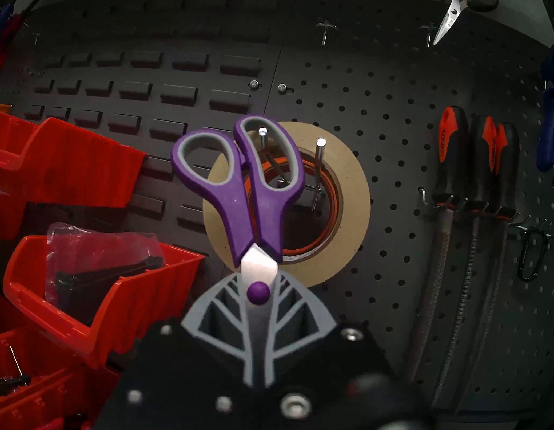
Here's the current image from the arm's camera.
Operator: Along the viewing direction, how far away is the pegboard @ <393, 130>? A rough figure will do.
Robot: Around 29 cm.
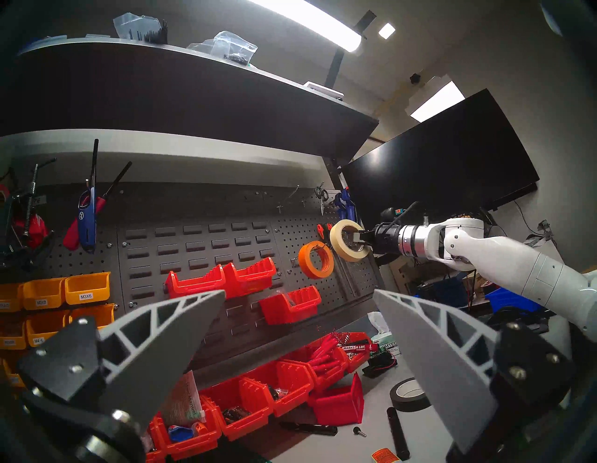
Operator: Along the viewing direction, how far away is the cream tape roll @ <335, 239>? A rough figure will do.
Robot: Around 58 cm.
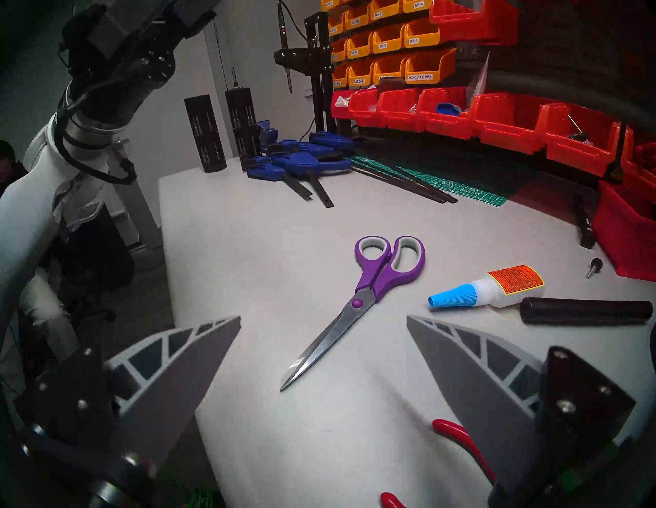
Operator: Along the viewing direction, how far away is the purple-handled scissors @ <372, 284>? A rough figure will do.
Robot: Around 23 cm.
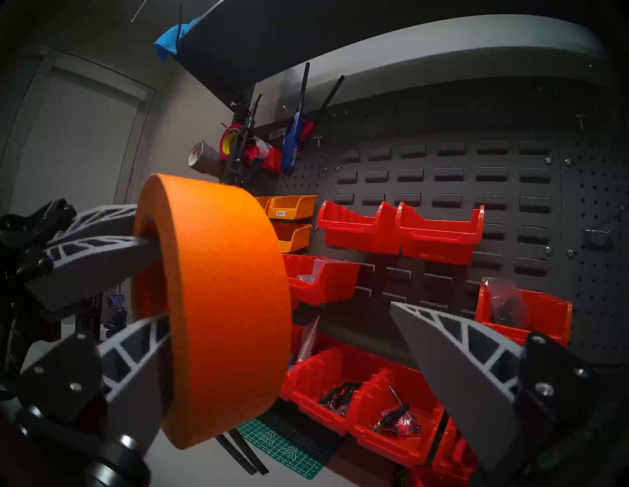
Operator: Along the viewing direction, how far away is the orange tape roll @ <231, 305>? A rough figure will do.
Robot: Around 7 cm.
